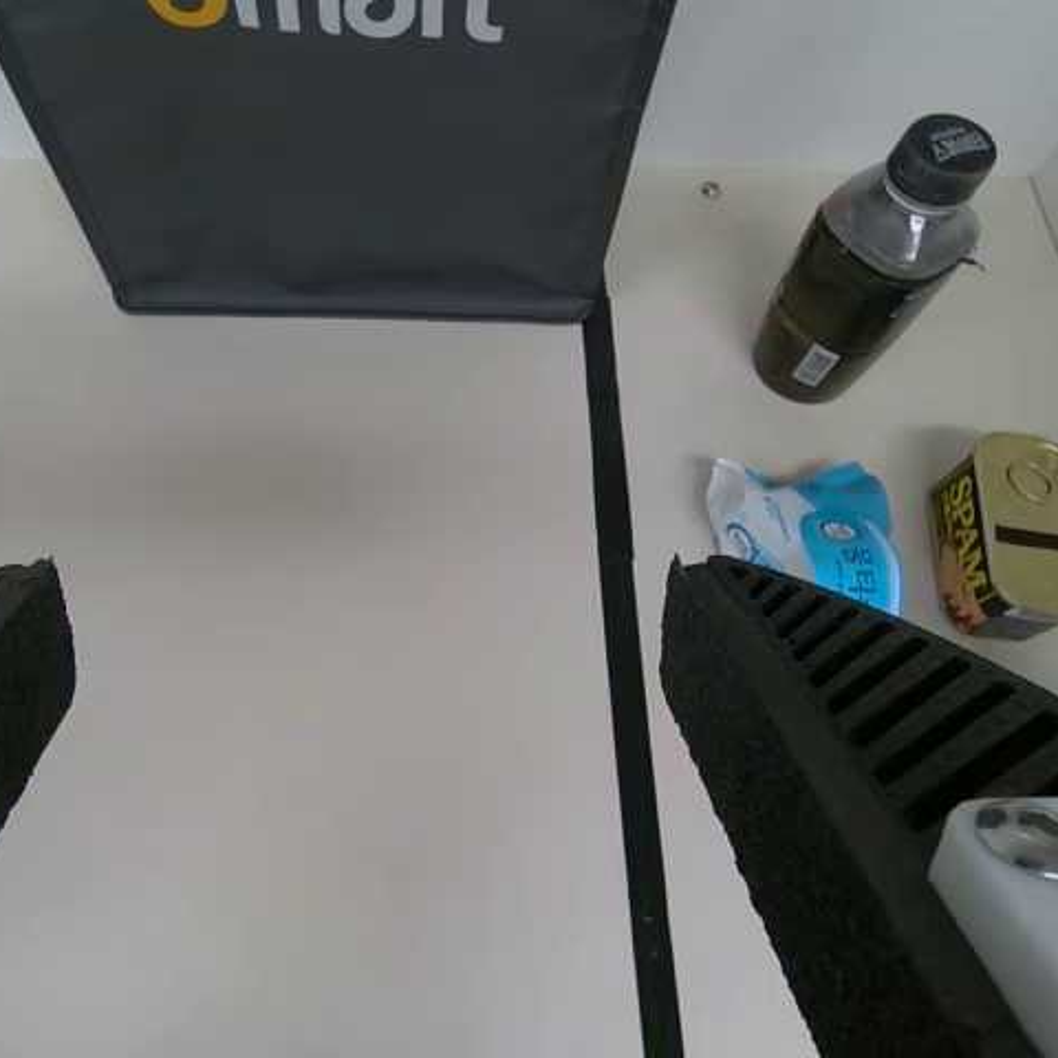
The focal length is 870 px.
how long is the bottle at (858, 274) actually, not in the image
Use cm. Approx. 17.0 cm
How wide is the bottle at (858, 274) where the fingers would close on it? Use cm. Approx. 7.6 cm
Please determine how far apart the soft packet at (803, 532) and the bottle at (858, 274) are. Use cm. Approx. 13.3 cm
